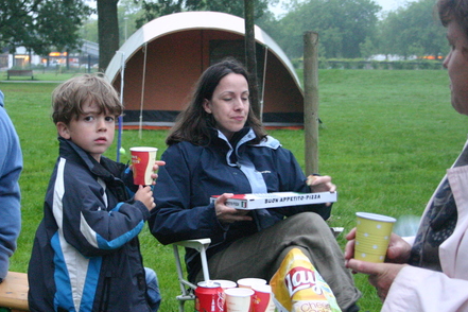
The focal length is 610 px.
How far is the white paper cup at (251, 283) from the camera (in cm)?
238.3
